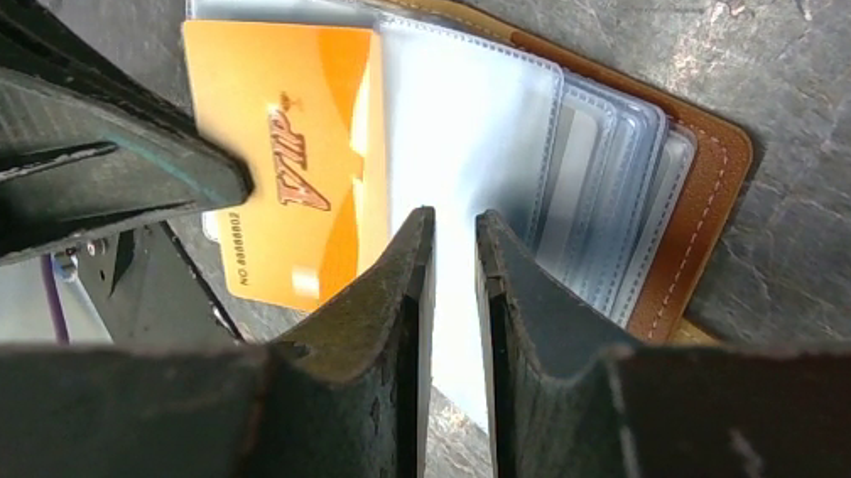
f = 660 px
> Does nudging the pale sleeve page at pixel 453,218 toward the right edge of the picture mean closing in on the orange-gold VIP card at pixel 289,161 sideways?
no
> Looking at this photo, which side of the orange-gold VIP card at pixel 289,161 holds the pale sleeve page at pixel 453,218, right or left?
right
